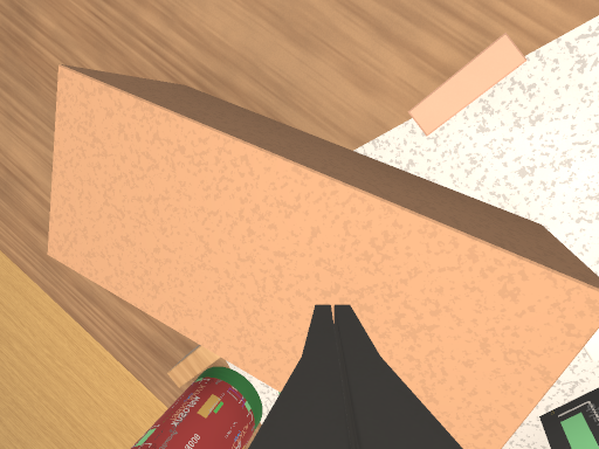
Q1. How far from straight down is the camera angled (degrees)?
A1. 25°

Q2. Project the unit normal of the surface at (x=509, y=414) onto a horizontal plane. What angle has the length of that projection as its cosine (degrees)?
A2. 90°

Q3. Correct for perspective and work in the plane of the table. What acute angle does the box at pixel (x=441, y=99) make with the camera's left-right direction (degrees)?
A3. 40°

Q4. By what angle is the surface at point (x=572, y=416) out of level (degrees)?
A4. 90°

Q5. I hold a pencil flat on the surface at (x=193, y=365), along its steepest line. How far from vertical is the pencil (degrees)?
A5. 90°

